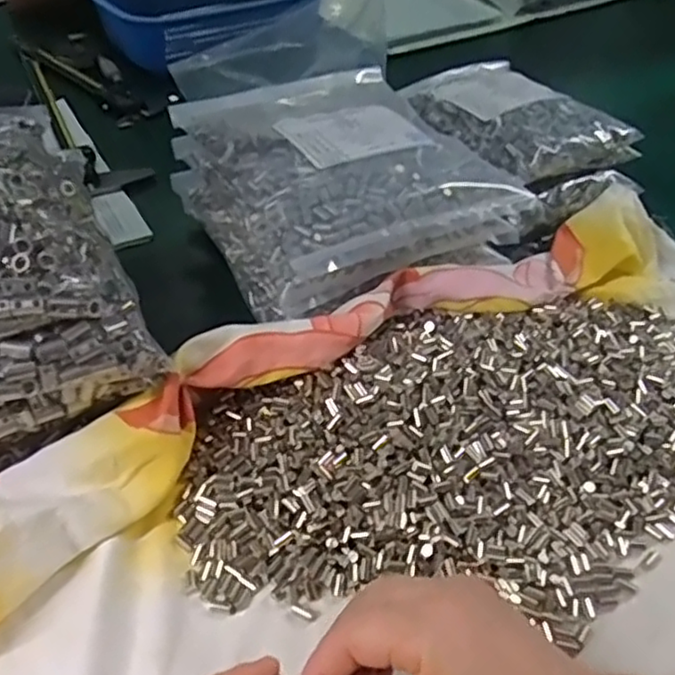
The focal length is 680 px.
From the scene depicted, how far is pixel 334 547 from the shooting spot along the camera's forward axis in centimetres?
35.8

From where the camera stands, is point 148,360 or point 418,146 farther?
point 418,146

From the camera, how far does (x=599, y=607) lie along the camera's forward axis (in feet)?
1.13

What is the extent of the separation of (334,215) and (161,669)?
272 millimetres

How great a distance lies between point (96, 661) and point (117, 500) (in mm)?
77

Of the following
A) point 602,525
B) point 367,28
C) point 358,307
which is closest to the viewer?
point 602,525

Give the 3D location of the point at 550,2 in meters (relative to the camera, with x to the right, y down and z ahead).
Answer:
(0.340, -0.534, 1.080)

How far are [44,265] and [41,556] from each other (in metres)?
0.14

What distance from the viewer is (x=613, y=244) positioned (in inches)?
21.29

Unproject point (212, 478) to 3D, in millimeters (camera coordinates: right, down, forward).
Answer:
(-72, 82, 393)

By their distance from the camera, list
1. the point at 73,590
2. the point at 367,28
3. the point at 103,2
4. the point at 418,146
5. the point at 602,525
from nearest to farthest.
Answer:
the point at 73,590
the point at 602,525
the point at 418,146
the point at 103,2
the point at 367,28

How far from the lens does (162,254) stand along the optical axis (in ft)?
1.92

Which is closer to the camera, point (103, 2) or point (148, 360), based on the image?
point (148, 360)

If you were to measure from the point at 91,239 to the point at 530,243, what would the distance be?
0.34 meters

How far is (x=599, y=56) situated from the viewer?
125.8 cm

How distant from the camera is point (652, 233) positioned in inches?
21.50

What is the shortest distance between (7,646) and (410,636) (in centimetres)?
20.3

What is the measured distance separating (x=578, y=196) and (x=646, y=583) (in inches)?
12.59

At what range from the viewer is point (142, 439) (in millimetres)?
369

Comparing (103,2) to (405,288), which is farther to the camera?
(103,2)

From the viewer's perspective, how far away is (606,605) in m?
0.35

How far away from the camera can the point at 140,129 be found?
0.73 meters

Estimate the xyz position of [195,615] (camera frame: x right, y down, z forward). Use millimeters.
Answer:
(-71, 139, 338)
